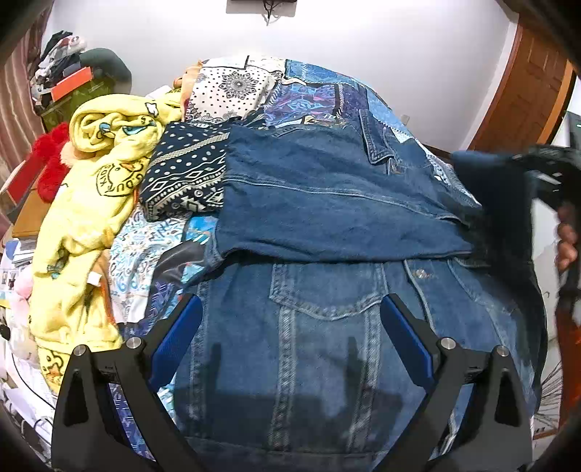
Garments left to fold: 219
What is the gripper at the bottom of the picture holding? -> Nothing is clearly held; its two dark fingers are open in front of the clothes.
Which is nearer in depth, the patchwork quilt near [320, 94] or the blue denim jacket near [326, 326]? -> The blue denim jacket
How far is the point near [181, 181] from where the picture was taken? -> 28.0 centimeters
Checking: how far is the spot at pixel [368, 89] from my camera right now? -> 67.1 centimeters
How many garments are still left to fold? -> There are 219 garments left to fold.
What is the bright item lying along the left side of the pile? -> a yellow printed cloth or garment
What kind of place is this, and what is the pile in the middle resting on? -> It looks like a cluttered room in a home, with clothes piled on what seems to be a bed with a patterned cover.
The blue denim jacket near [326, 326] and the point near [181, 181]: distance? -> 26.2 centimeters
